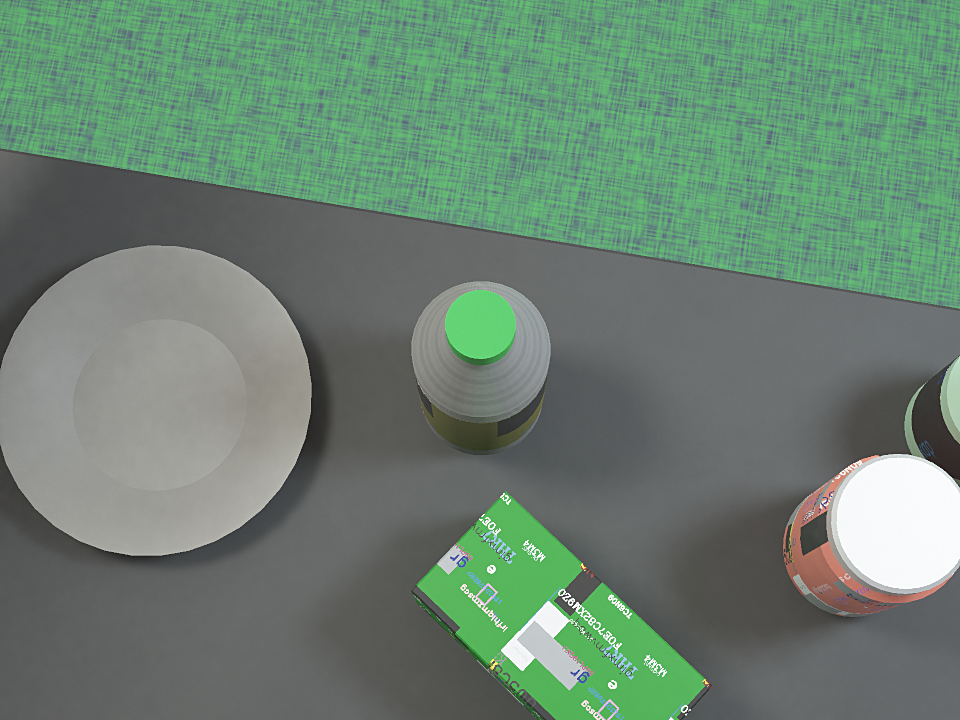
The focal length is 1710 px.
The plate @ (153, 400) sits 34 in from the camera.
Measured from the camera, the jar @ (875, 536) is 29 in away.
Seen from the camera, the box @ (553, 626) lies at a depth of 31 in.
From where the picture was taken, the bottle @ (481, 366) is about 29 in away.
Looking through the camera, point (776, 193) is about 66 in away.
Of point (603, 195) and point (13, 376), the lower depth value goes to point (13, 376).
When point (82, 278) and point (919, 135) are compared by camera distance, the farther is point (919, 135).
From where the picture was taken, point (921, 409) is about 33 in away.
